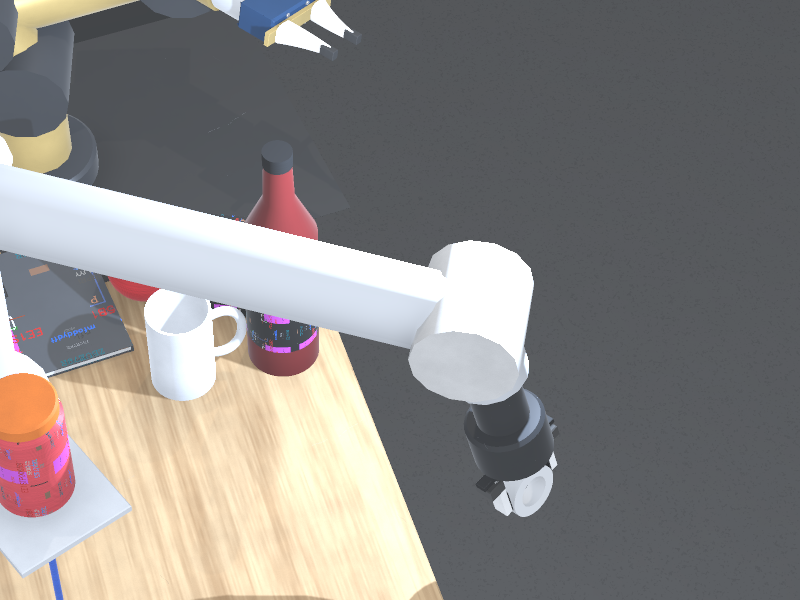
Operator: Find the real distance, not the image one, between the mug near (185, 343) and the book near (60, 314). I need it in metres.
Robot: approx. 0.20 meters
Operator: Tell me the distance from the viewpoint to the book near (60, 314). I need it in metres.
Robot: approx. 2.22 meters
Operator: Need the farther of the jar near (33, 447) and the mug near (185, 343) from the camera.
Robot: the mug
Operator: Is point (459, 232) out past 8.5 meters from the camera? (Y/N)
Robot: N
